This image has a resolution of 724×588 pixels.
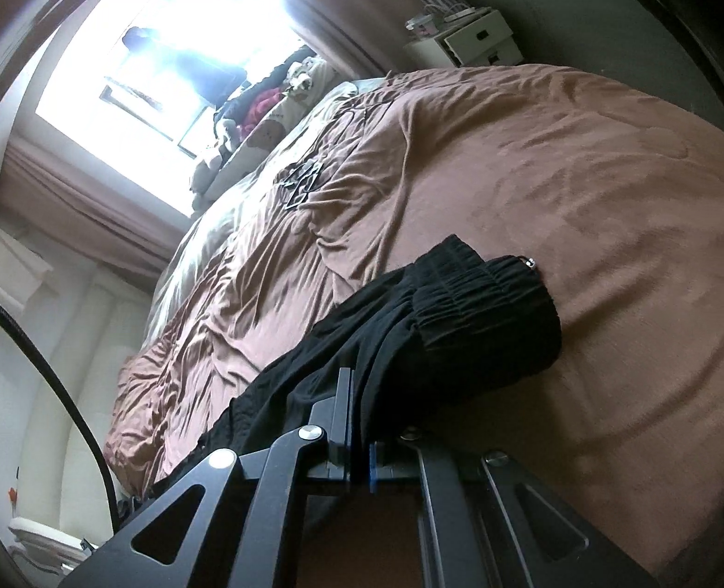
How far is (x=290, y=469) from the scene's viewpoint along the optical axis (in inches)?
2.32

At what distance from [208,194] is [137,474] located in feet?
4.616

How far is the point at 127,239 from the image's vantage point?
4.010ft

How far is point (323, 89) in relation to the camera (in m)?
1.248

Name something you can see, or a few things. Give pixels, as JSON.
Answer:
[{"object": "brown cover", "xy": [547, 176]}, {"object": "black pants", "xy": [454, 316]}, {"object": "gathered elastic waistband", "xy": [492, 297]}]

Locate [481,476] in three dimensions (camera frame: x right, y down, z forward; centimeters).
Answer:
(3.1, 4.7, 6.1)

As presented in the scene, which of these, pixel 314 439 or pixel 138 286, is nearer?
pixel 314 439

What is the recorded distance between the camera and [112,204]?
1.068 metres

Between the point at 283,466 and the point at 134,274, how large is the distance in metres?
1.859

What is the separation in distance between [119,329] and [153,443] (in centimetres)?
90.6

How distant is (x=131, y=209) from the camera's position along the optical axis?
1146 mm

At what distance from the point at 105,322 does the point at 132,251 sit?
42.8cm

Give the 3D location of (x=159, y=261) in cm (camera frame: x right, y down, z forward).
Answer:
(-116.2, -19.6, 139.0)

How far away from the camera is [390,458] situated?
2.74 inches

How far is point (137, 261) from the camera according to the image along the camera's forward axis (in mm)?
1318

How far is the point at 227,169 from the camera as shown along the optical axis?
1.369 meters

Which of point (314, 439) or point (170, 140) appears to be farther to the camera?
point (170, 140)

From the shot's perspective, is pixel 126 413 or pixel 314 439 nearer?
pixel 314 439
